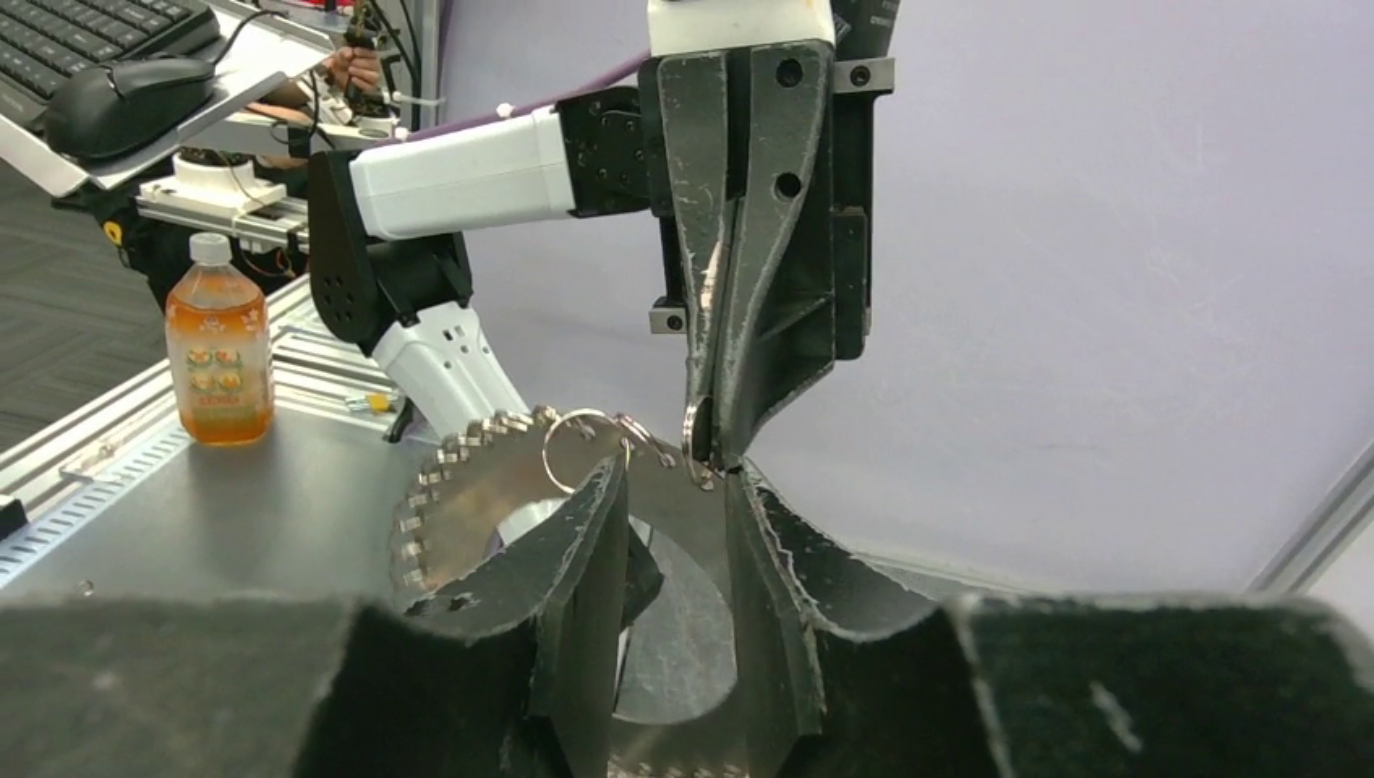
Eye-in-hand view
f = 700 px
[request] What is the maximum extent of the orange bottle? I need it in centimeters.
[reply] 20.5
